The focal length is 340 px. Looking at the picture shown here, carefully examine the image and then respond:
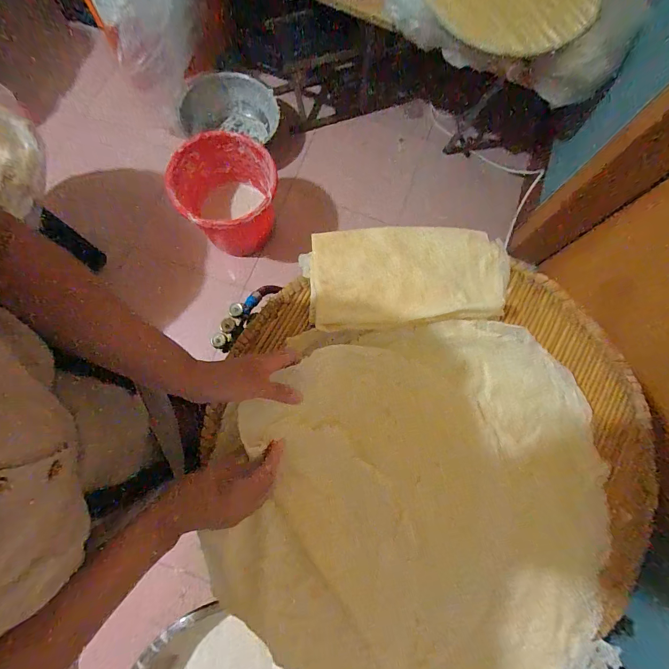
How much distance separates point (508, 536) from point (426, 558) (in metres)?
0.114

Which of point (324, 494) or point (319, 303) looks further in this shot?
point (319, 303)

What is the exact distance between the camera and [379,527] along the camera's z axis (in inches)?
18.09

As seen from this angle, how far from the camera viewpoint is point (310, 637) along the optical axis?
43.0 centimetres

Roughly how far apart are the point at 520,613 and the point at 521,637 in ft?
0.082

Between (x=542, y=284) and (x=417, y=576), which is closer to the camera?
(x=417, y=576)

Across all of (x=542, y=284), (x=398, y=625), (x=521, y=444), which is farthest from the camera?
(x=542, y=284)

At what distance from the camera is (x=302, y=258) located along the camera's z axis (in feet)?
1.809

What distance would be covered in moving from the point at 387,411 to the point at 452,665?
30.9 cm

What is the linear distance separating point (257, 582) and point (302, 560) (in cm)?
6.4

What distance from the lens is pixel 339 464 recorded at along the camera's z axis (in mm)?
476

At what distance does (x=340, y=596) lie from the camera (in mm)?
442

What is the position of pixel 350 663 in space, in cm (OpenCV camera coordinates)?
(1.9, 40.5, 42.0)

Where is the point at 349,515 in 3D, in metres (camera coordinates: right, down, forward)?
(0.020, 0.245, 0.463)

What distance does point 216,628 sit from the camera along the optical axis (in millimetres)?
591

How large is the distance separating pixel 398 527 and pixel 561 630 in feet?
0.742

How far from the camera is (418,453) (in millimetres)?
485

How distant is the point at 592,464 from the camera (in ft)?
1.531

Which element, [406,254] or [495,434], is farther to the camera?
[406,254]

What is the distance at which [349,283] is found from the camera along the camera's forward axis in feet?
1.760

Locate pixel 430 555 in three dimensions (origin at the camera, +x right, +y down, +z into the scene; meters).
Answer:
(0.126, 0.290, 0.447)

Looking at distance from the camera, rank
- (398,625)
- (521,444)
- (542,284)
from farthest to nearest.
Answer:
(542,284) → (521,444) → (398,625)

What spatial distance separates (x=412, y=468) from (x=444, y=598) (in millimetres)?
156
